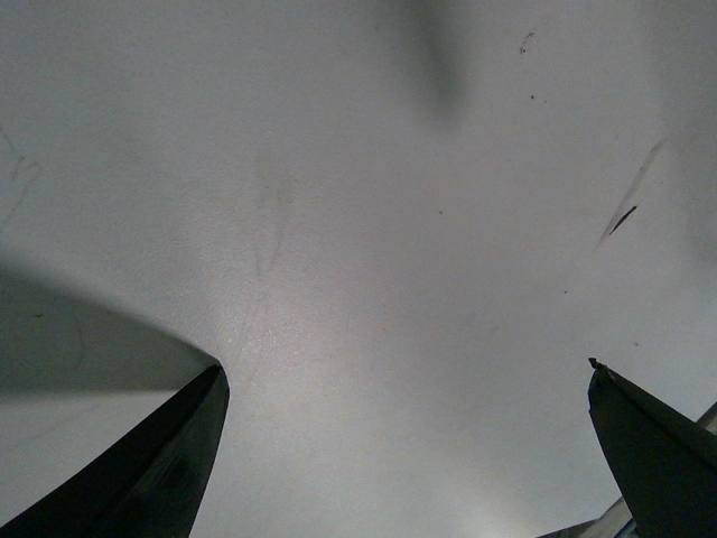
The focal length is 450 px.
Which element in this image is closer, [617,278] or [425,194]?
[425,194]

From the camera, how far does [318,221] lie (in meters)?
0.090

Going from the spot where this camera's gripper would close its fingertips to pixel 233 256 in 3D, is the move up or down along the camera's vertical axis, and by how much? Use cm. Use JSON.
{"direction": "up", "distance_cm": 2.5}

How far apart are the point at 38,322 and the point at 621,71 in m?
0.139

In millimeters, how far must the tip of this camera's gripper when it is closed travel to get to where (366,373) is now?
26

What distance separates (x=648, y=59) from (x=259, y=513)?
16.9cm

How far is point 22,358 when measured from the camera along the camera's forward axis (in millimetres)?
75

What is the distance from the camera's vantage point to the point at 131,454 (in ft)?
0.233

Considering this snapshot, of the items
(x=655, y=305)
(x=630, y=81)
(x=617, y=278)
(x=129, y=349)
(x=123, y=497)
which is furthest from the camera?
(x=655, y=305)

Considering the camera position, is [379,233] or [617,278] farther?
[617,278]

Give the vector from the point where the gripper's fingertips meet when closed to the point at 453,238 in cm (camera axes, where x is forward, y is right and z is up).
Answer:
(1.2, 1.5, 3.1)

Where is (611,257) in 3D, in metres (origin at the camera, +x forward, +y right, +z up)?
(0.171, 0.097, 0.007)

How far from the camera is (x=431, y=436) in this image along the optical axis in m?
0.172

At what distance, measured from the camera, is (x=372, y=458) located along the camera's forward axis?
0.512ft

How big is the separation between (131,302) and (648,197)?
0.169 m

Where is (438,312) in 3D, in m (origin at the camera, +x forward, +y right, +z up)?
(0.128, 0.023, -0.010)

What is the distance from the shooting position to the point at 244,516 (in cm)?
13.3

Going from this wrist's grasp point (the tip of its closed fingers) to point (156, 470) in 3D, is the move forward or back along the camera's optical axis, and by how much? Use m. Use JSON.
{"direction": "back", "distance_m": 0.031}

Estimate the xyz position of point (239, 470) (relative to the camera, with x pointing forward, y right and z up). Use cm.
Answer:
(12.0, -3.2, -5.2)

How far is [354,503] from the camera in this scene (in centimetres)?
16.9

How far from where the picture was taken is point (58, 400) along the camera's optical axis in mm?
82

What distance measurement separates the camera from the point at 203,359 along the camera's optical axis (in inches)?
3.71

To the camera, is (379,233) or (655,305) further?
(655,305)

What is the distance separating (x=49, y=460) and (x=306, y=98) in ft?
0.283

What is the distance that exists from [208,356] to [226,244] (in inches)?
1.06

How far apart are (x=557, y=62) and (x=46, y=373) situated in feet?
0.397

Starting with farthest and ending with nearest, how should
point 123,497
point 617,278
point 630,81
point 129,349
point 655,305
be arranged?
point 655,305, point 617,278, point 630,81, point 129,349, point 123,497
